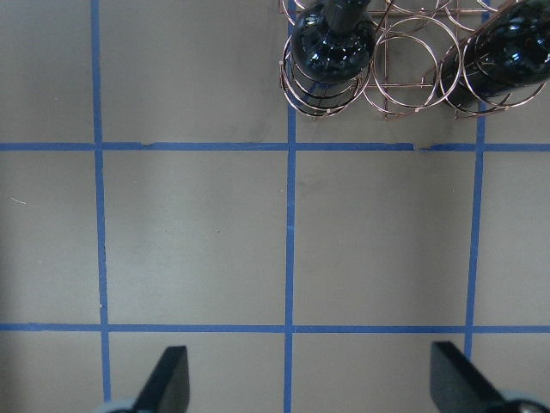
[request] What's the depth of pixel (461, 113) in this frame in m?
[reply] 0.501
[request] How far off is the basket at pixel (404, 77) from whoever took this picture in m?
[reply] 0.499
[request] What is the depth value of pixel (467, 157) in m?
[reply] 0.508
[request] Does the gap between the lens and pixel (480, 73) exceed 0.3 m?
[reply] yes
[request] Between pixel (32, 294) and the basket at pixel (404, 77), what's the distance in m?
[reply] 0.560
[request] Find the distance between pixel (483, 244) and the camera. Measure in m.
[reply] 0.520
[request] depth from camera for pixel (297, 400)
Measure in m.
[reply] 0.544
